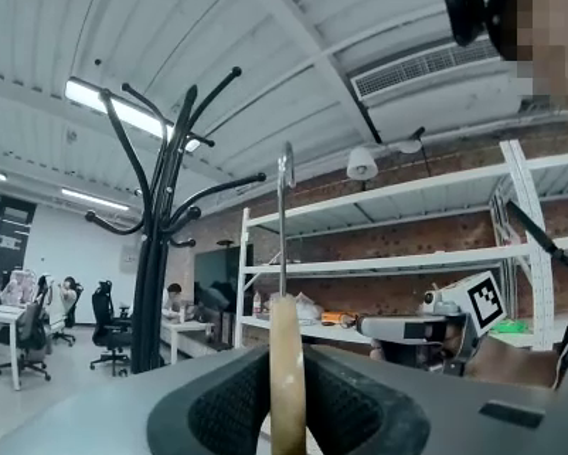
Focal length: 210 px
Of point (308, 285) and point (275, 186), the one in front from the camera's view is point (308, 285).
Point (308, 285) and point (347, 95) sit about 1.71 m from each other.
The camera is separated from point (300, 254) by 2.23 m.
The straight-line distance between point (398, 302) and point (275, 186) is 1.97 m.
